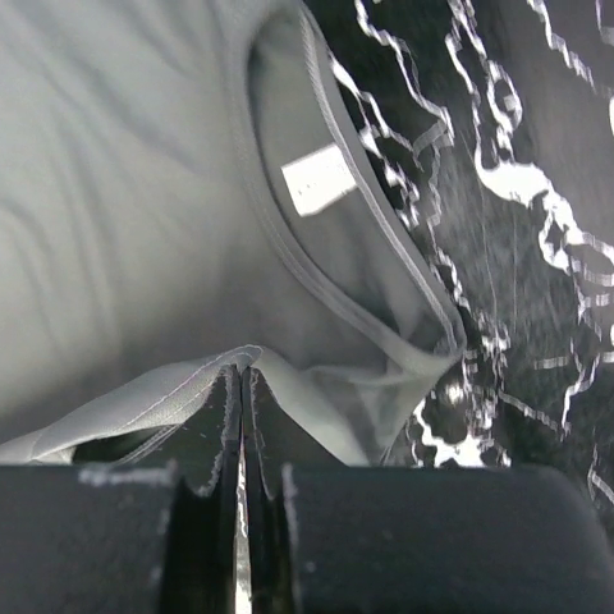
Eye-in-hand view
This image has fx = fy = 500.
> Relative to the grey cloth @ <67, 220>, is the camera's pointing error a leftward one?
no
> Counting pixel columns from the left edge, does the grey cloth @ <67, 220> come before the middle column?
yes
